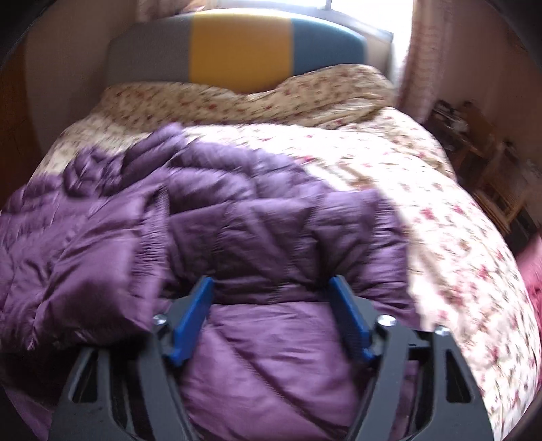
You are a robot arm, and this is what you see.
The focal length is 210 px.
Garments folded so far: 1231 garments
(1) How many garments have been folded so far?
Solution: So far, 1231 garments have been folded.
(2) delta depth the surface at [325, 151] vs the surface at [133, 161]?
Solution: 8.7 inches
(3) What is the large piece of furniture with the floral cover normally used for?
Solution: Sleeping
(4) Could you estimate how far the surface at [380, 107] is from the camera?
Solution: 26.6 inches
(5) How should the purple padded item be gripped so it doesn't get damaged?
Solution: Gently, without tearing the fabric
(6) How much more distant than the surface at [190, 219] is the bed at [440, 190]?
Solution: 5.2 inches
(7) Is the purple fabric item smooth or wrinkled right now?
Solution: Wrinkled and bunched up
